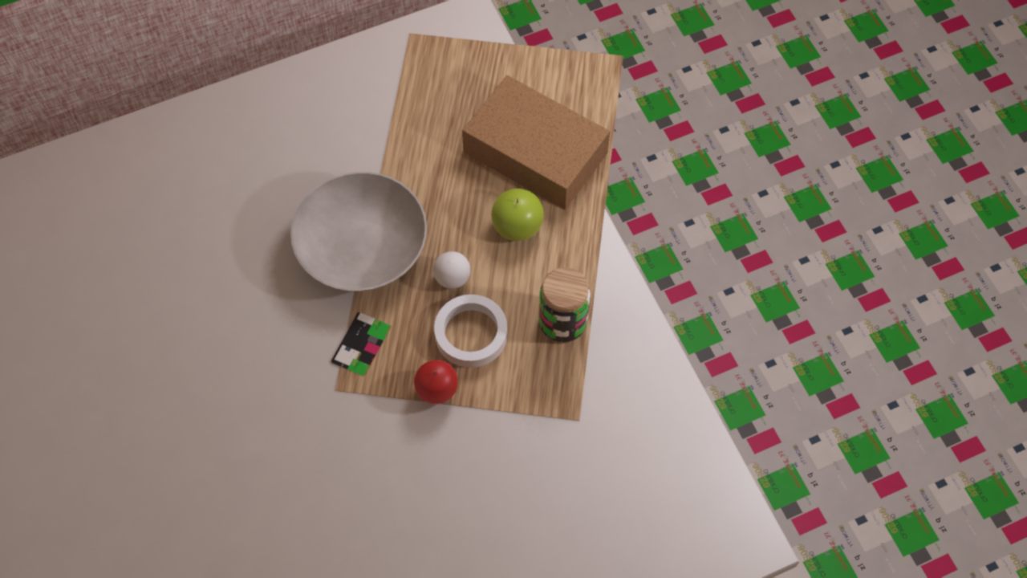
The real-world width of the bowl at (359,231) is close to 0.2 meters.
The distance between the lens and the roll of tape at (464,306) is 1.9 meters.
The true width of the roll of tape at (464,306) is 0.1 meters.
